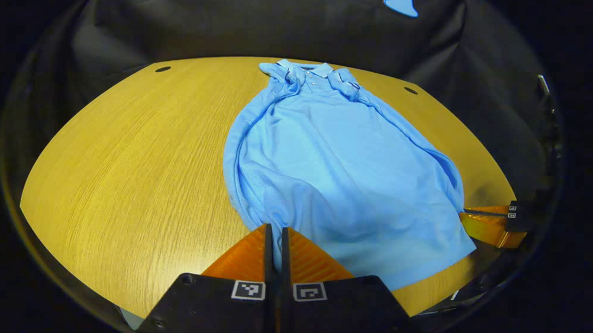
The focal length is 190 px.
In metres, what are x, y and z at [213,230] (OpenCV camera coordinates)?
(-0.066, 0.061, 0.136)

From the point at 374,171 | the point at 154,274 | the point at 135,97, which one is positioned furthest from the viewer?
the point at 135,97

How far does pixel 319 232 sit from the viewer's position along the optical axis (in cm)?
14.8

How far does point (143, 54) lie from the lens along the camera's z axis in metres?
0.397

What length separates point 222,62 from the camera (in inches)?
17.32

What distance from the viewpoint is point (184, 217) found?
13.7 cm

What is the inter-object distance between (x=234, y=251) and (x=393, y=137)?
0.275 meters

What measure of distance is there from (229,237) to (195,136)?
0.150 meters

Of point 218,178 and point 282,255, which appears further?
point 218,178

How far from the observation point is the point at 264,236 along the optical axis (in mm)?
121

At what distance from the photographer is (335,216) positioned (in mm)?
158

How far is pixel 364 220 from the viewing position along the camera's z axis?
0.157 metres

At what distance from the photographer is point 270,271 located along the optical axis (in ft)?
0.276

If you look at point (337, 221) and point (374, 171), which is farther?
point (374, 171)

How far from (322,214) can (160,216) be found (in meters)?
0.145

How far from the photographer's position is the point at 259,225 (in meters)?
0.146

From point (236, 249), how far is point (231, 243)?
35 millimetres

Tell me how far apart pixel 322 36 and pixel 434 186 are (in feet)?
1.860

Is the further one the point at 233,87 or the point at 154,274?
the point at 233,87

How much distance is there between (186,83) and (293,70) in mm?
245

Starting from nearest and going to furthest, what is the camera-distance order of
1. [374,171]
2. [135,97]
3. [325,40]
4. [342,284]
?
[342,284] < [374,171] < [135,97] < [325,40]

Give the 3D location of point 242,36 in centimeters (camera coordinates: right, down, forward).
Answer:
(-16.0, -46.2, 44.5)

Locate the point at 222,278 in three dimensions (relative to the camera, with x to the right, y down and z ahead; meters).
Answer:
(-0.032, 0.058, 0.067)
